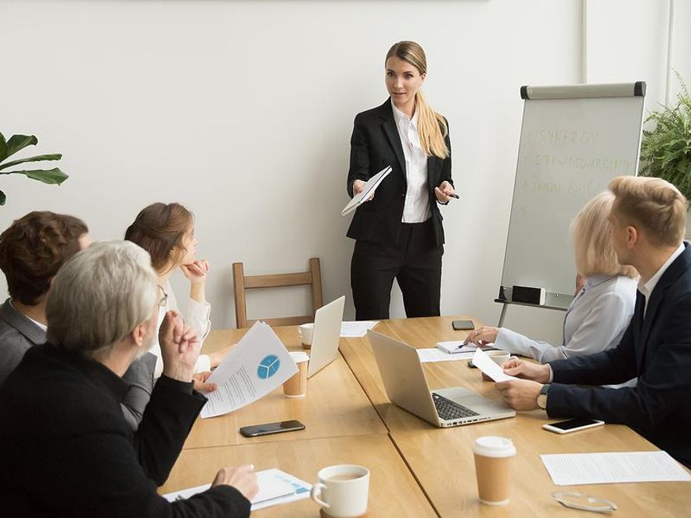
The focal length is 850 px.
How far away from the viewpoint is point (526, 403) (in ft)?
7.47

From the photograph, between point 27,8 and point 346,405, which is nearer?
point 346,405

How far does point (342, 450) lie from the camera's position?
6.77ft

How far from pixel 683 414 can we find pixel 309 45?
295cm

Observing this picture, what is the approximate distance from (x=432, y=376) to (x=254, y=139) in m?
2.28

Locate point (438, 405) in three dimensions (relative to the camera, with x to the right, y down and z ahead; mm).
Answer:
(251, 397, 2308)

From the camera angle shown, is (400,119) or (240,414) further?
(400,119)

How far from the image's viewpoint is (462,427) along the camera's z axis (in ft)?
7.17

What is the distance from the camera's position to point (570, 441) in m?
2.07

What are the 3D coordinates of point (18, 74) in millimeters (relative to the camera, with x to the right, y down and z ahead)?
(-1658, -938, 4332)

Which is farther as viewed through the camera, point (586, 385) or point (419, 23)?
point (419, 23)

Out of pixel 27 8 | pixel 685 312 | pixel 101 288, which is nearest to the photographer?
pixel 101 288

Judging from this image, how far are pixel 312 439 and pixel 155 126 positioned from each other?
275 centimetres

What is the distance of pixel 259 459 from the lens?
6.61 ft

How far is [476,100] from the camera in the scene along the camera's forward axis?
4.72m

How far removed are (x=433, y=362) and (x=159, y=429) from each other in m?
1.22

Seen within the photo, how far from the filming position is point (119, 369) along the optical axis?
1.63 meters

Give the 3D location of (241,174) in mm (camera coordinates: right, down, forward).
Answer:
(-556, -450, 4564)

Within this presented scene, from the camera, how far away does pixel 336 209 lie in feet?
15.4

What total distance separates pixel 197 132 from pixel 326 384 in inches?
89.5

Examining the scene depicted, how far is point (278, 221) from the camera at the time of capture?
4.64 m

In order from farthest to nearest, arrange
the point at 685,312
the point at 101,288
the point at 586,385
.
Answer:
1. the point at 586,385
2. the point at 685,312
3. the point at 101,288

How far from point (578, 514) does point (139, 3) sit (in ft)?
11.7
